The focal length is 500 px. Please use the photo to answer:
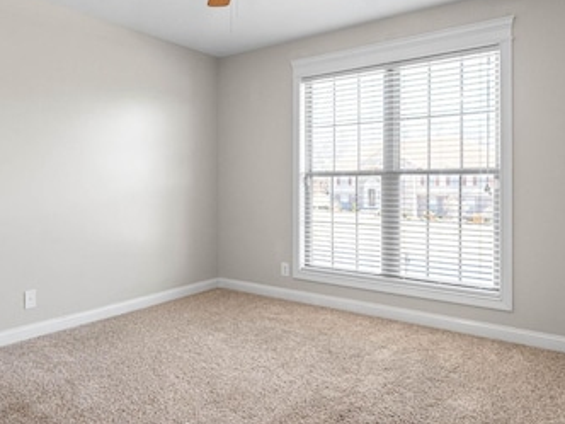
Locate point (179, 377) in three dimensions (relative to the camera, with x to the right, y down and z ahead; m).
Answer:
(-0.61, 0.95, 2.89)

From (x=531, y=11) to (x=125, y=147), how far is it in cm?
319

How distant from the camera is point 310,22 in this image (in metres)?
4.15

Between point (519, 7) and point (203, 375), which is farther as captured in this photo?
point (519, 7)

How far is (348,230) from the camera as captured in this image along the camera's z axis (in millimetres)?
4529

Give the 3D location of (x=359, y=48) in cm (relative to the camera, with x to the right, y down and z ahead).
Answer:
(63, -139, 426)

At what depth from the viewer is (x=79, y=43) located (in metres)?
3.66

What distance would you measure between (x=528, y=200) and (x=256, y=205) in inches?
91.3

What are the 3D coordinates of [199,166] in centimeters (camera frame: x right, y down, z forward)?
(-85, -47, 494)

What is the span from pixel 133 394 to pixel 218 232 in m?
2.68

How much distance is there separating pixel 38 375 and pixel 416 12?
372cm

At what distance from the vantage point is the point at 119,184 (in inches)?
161

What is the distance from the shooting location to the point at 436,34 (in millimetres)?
3902

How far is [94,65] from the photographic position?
12.5 ft

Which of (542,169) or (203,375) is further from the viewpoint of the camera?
(542,169)

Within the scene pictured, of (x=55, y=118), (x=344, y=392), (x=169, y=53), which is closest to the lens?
(x=344, y=392)

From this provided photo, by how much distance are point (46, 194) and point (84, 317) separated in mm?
1021

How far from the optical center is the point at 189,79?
15.6 ft

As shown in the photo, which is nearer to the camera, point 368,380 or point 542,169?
point 368,380

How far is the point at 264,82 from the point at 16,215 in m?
2.62

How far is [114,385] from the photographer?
2.73 meters

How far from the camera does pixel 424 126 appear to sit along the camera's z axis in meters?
4.08

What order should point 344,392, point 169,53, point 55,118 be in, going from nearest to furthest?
point 344,392 < point 55,118 < point 169,53
